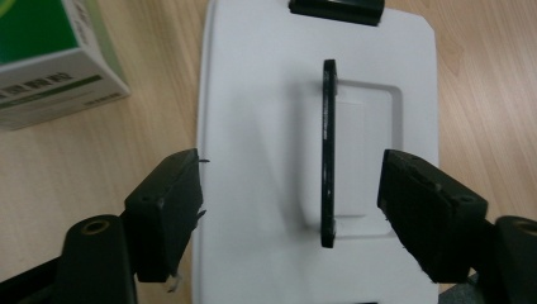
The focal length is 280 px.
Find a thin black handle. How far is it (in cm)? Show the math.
Position in the image: (328, 152)
Edge pixels: (327, 247), (329, 60)
Apparent size = sqrt((329 - 327)^2 + (247 - 60)^2) = 187 px
Real size ≈ 10.3 cm
Distance = focal length * real size / apparent size = 280 * 10.3 / 187 = 15.4 cm
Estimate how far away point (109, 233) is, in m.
0.062
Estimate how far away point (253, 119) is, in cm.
17.8
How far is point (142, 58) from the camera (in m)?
0.192
